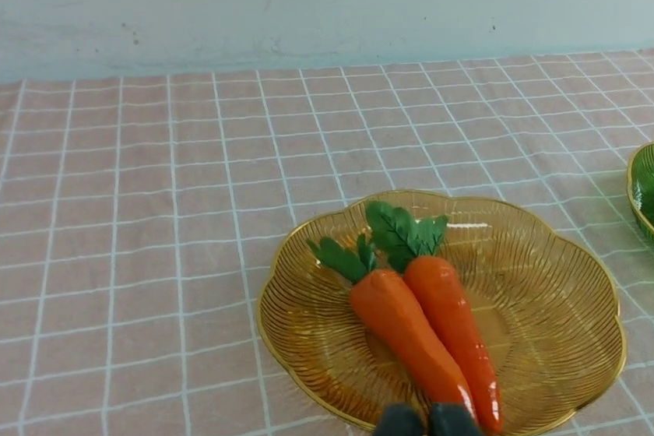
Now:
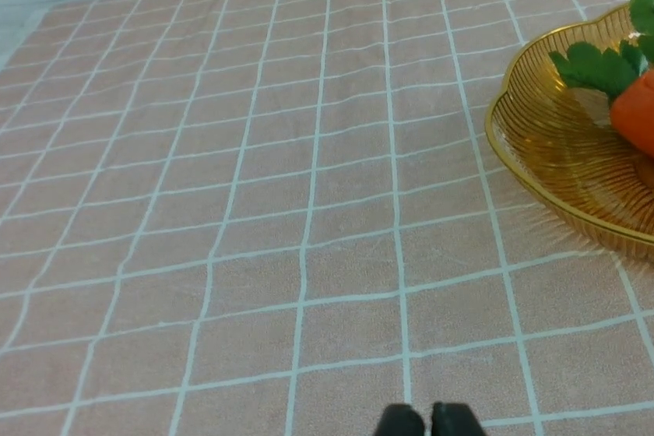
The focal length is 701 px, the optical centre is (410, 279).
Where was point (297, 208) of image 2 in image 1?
[96, 365]
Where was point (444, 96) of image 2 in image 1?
[225, 254]
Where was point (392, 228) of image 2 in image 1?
[180, 391]
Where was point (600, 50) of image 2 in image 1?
[342, 247]
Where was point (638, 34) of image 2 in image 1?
[371, 228]
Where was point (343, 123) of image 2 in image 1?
[137, 276]
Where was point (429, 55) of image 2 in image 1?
[212, 207]
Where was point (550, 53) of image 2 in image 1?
[308, 241]
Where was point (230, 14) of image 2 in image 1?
[18, 134]
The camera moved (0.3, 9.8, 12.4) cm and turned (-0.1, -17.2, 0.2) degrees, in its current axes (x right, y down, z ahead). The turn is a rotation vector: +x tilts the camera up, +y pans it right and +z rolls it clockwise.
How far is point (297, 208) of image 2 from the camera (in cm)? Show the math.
Same point in image 1: (96, 365)
Lens distortion: small
Without the rotation = (96, 365) rotated by (0.1, 17.2, -0.2) degrees = (325, 358)
Shift in y = 358 - 208 = 150 px
Pixels from centre = 358 - 279 = 79 px
Depth = (focal length × move down - pixels from centre × move ahead) / shift = (701 × 9.8 - 79 × 12.4) / 150 = (6869.8 - 979.6) / 150 = 5890.2 / 150 = 39.3 cm
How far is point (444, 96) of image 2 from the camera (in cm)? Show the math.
Same point in image 1: (225, 254)
Lens distortion: small
Without the rotation = (225, 254) rotated by (0.1, 17.2, -0.2) degrees = (439, 254)
Shift in y = 254 - 96 = 158 px
Pixels from centre = 254 - 279 = -25 px
Depth = (focal length × move down - pixels from centre × move ahead) / shift = (701 × 9.8 - (-25) × 12.4) / 158 = (6869.8 - (-310)) / 158 = 7179.8 / 158 = 45.4 cm
